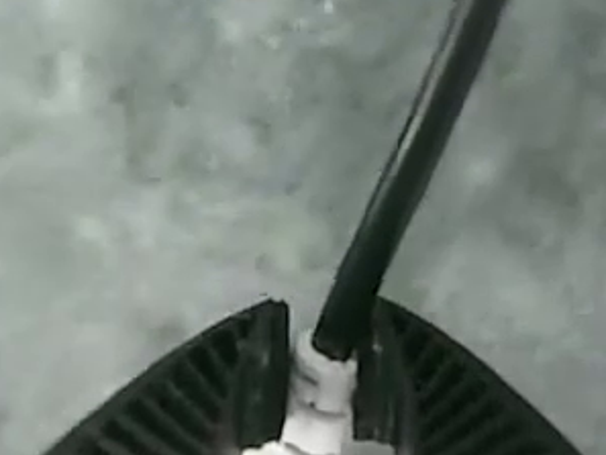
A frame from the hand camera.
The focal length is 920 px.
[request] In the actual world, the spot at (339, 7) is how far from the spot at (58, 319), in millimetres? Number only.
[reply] 66
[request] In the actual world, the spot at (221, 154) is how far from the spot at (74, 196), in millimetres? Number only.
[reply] 24
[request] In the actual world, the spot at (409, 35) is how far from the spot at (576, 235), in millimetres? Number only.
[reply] 40
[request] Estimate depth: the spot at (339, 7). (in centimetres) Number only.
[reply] 12.8
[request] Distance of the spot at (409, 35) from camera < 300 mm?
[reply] yes
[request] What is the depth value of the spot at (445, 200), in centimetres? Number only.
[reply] 13.7
